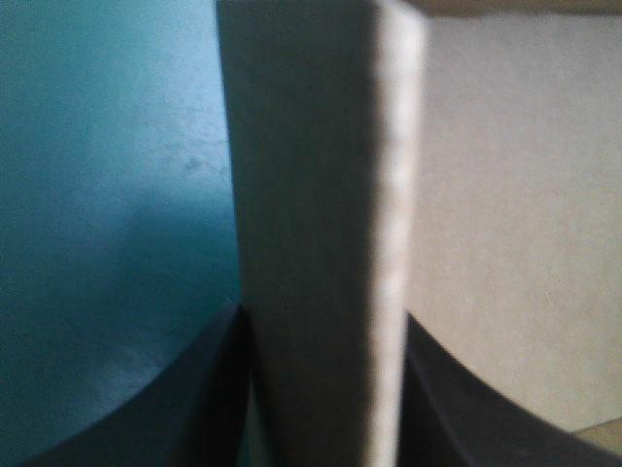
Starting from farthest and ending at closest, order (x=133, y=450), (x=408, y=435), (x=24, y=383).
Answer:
(x=24, y=383) → (x=408, y=435) → (x=133, y=450)

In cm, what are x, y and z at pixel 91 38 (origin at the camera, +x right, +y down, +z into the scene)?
(-11.8, -9.4, 26.6)

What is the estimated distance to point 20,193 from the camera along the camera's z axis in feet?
0.823

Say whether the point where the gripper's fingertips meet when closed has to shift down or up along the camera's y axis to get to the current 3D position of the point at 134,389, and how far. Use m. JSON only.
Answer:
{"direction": "down", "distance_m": 0.069}

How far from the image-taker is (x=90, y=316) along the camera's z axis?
0.861ft

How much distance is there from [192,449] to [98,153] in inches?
9.15

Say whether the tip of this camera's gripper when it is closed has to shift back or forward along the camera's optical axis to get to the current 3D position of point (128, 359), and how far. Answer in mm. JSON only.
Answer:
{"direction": "forward", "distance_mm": 149}

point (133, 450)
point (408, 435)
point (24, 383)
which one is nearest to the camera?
point (133, 450)

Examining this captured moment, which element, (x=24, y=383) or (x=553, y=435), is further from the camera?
(x=24, y=383)

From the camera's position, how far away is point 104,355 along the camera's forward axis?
0.264 m

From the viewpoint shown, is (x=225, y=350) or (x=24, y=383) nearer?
(x=225, y=350)

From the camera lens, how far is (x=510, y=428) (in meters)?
0.066

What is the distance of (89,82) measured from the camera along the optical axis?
26.5 cm

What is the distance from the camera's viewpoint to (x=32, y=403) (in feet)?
0.816

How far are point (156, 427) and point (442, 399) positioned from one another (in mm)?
42

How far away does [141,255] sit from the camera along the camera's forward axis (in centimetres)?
27.3

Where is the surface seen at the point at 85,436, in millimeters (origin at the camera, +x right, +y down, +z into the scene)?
(-30, 31, 66)

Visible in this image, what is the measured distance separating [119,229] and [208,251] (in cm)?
5.2

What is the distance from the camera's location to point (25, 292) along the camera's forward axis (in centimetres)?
25.1

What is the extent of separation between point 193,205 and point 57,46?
11.1 centimetres

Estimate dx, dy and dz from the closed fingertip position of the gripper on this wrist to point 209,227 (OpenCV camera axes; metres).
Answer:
(-0.060, -0.021, 0.170)

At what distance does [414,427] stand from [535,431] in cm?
2.1

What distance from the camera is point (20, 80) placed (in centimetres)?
25.2

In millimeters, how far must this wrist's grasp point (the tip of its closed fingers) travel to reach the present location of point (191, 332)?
182

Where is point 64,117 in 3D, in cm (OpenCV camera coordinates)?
(-13.0, -4.9, 26.0)

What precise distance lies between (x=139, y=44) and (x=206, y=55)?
3.8 centimetres

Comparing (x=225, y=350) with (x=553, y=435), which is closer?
(x=553, y=435)
